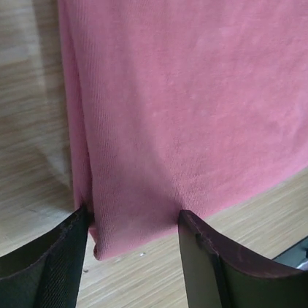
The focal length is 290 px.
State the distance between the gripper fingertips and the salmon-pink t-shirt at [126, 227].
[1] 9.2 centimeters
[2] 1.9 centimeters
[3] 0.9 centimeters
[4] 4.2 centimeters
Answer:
3
